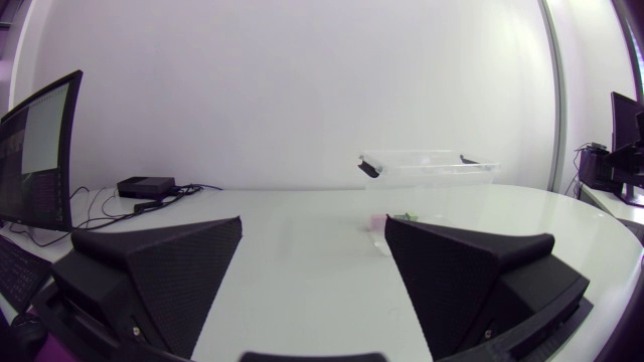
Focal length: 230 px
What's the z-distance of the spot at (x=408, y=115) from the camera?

30.0 inches

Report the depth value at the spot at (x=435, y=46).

27.4 inches

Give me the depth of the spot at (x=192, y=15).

25.9 inches

